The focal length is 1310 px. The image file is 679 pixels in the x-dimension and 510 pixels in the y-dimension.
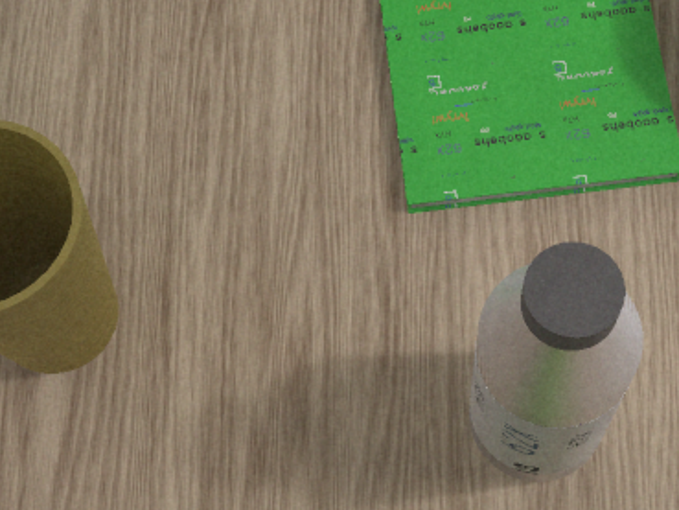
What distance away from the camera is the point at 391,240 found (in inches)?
21.57

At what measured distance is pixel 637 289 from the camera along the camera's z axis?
53.2cm

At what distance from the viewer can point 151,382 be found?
532mm

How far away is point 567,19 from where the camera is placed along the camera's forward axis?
570 mm

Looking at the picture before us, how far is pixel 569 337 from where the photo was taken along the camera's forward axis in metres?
0.38

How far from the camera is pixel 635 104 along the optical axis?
21.76 inches
